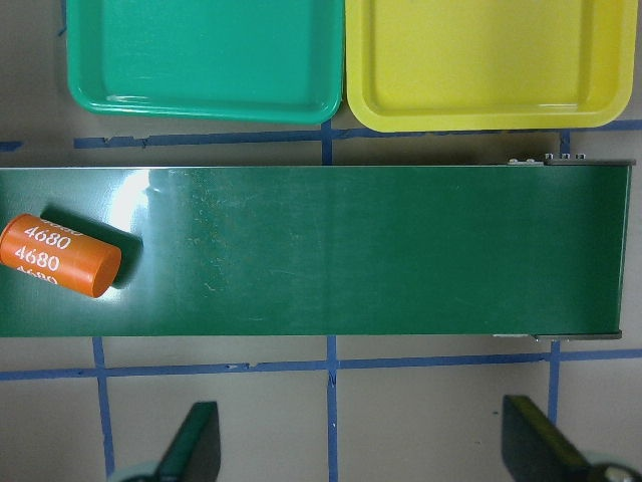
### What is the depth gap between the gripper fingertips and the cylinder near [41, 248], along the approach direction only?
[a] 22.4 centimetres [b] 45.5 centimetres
a

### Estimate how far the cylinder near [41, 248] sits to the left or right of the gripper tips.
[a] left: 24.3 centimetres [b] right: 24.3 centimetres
a

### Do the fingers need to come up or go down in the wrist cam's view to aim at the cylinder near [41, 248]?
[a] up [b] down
a

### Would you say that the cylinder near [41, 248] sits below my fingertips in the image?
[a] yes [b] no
b

